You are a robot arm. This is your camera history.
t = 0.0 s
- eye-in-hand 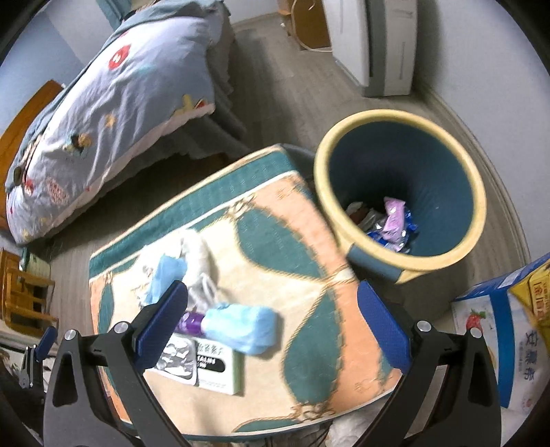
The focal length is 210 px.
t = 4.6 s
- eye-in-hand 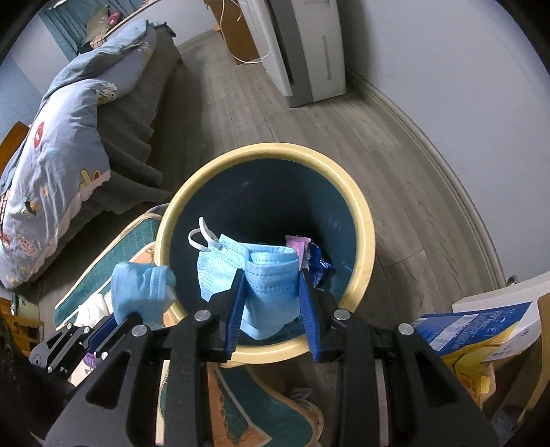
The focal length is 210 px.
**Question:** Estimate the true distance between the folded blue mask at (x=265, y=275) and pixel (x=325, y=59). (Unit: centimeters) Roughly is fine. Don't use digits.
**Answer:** Seventy-one centimetres

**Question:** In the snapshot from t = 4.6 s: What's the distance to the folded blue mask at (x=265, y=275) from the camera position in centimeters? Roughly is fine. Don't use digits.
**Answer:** Eleven centimetres

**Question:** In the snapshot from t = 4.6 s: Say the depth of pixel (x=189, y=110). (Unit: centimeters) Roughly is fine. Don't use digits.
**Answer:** Eighty-seven centimetres

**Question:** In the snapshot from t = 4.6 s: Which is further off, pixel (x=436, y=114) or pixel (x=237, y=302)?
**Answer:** Pixel (x=436, y=114)

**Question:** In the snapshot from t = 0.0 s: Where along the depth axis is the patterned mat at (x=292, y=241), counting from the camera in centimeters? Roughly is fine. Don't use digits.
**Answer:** Twenty-seven centimetres

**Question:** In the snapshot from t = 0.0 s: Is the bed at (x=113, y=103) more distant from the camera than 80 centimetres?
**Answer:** Nope

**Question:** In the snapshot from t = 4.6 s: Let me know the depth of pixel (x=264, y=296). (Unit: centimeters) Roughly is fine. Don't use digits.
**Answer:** Eleven centimetres

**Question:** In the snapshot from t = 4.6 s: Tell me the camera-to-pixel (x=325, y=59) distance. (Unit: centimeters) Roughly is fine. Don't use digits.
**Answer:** Fifty-one centimetres

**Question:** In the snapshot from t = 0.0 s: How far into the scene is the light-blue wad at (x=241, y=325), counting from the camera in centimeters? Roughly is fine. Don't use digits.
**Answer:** Twenty-one centimetres

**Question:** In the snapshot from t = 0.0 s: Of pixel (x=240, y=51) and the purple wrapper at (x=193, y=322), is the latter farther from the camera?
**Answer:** Nope

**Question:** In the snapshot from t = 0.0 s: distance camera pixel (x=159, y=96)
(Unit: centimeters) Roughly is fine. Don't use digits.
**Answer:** Thirty-one centimetres

